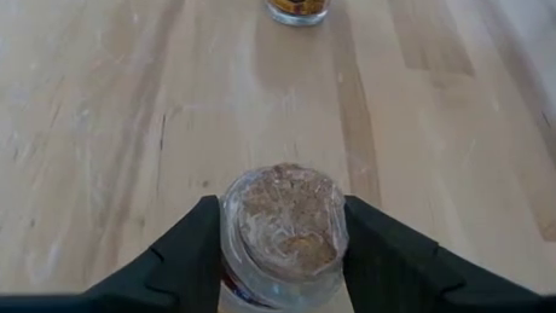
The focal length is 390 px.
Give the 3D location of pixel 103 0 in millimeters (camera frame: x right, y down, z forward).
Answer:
(-101, -90, 216)

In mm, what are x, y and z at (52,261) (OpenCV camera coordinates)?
(-84, 39, 139)

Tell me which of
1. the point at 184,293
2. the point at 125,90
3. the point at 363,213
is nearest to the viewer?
the point at 184,293

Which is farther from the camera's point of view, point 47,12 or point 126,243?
point 47,12

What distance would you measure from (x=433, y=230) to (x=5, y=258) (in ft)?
0.57

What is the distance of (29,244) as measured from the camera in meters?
0.14

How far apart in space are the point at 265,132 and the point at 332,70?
0.06 metres

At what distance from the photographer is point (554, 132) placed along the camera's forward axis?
0.22 metres

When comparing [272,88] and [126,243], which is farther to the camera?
[272,88]

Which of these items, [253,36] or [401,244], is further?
[253,36]

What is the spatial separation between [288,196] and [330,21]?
0.564 ft

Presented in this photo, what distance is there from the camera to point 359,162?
0.621ft

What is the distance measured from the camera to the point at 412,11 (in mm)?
262

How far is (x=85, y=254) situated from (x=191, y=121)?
0.07 metres

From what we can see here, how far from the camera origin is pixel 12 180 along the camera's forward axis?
0.496 feet

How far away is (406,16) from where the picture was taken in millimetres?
258

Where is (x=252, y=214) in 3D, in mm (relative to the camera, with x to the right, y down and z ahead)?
(-7, 14, 97)

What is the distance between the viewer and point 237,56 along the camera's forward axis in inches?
8.35

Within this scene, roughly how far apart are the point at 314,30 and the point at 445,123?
90 millimetres

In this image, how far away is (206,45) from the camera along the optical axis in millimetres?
212

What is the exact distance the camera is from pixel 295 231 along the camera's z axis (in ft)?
0.32

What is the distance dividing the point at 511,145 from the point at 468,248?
0.07 metres

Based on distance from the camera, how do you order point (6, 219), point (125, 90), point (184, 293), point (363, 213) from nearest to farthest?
1. point (184, 293)
2. point (363, 213)
3. point (6, 219)
4. point (125, 90)
